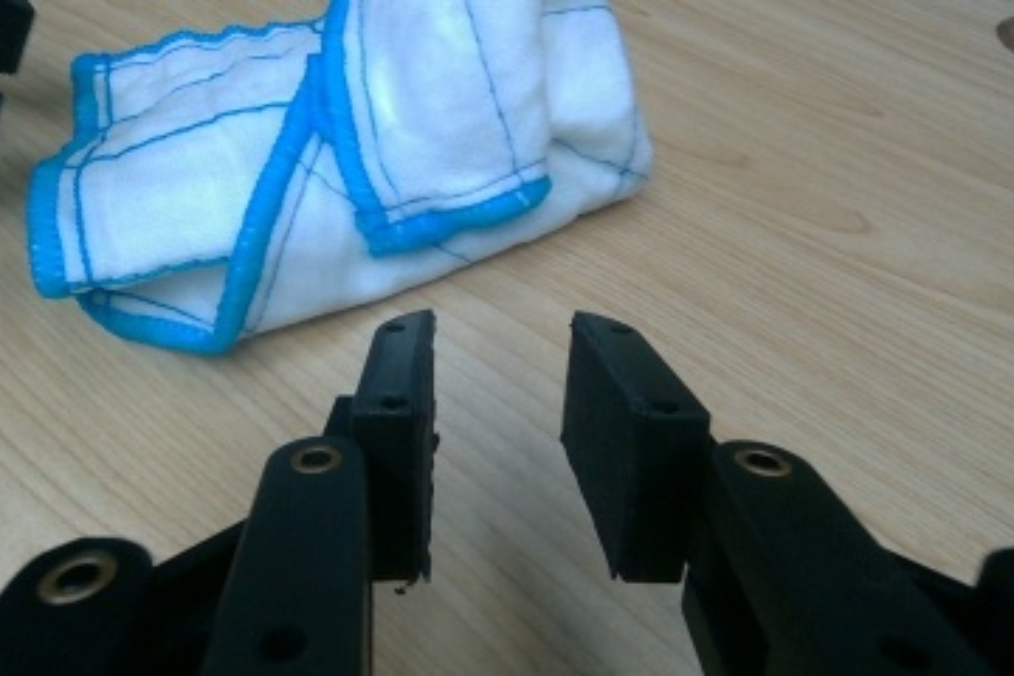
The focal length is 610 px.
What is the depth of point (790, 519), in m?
0.062
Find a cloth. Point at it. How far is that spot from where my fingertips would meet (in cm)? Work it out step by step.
Where the fingertips would meet: pixel (489, 373), depth ≈ 11.2 cm
Cloth: pixel (302, 161), depth ≈ 15.6 cm
Forward = object depth − fingertip depth = 15.6 − 11.2 = 4.4 cm
Right of the fingertips ≈ -4.4 cm
Down from the fingertips ≈ -5.1 cm
Total distance = √(forward² + right² + down²) = √(4.4² + (-4.4)² + (-5.1)²) = 8.0 cm
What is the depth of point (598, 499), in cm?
8.7
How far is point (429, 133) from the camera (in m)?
0.156
